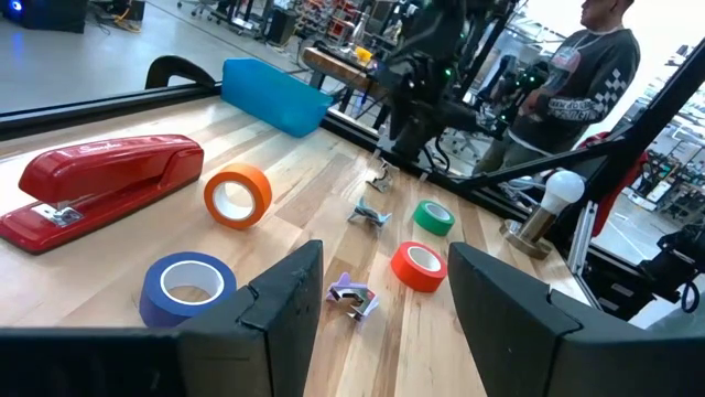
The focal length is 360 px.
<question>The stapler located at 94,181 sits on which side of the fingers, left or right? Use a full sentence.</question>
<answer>From the hand's current position, the stapler located at 94,181 is to the left.</answer>
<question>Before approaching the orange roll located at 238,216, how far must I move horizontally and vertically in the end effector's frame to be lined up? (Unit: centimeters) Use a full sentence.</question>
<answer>In the gripper's frame, pointing the fingers straight at the orange roll located at 238,216 calls for a shift of 12.9 centimeters to the left and 8.2 centimeters down.</answer>
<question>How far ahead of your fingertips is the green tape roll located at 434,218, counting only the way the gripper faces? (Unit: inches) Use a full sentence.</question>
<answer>The forward distance from the fingertips along the approach axis to the green tape roll located at 434,218 is 16.0 inches.</answer>
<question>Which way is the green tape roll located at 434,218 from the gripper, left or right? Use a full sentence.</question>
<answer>Relative to my fingers, the green tape roll located at 434,218 is on my right.</answer>
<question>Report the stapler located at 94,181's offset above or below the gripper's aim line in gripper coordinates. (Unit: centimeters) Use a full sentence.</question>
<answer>In the gripper's own frame, the vertical correction needed to align with the stapler located at 94,181 is 2.2 centimeters down.</answer>
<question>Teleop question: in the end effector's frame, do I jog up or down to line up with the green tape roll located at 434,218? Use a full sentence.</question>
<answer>In the gripper frame, the vertical direction toward the green tape roll located at 434,218 is down.</answer>
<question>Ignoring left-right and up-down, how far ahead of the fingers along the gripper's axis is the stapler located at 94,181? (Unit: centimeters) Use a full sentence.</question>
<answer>The approach depth from the fingertips to the stapler located at 94,181 is about 16.1 centimeters.</answer>
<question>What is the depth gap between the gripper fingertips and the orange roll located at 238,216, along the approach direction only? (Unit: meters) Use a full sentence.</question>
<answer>Counting only the direction the gripper points, the orange roll located at 238,216 is ahead of the jaw tips by 0.238 meters.</answer>
